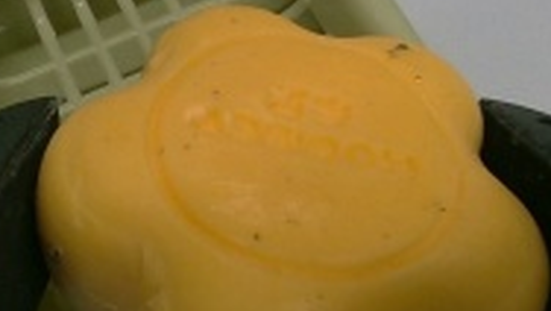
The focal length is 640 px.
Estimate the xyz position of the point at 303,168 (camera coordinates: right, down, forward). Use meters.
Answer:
(0.003, 0.001, 0.071)

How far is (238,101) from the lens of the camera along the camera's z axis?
74mm

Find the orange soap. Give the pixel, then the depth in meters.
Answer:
[297,224], 0.068 meters

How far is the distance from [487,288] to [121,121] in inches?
1.74

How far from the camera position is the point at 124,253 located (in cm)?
6.8

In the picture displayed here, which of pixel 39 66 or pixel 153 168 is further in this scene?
pixel 39 66

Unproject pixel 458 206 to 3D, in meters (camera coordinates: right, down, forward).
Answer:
(0.019, 0.005, 0.072)

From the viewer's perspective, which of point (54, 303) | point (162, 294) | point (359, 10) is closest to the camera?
point (162, 294)

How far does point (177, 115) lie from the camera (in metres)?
0.073

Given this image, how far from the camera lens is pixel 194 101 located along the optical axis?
7.4 cm

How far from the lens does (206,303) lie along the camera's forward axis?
0.064 meters

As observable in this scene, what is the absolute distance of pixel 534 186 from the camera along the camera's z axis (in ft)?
0.275

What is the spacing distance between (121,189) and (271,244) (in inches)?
0.69

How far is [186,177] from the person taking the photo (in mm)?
69

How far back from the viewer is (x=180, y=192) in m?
0.068

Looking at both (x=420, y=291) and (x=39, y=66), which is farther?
(x=39, y=66)

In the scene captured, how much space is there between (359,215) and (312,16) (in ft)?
0.236
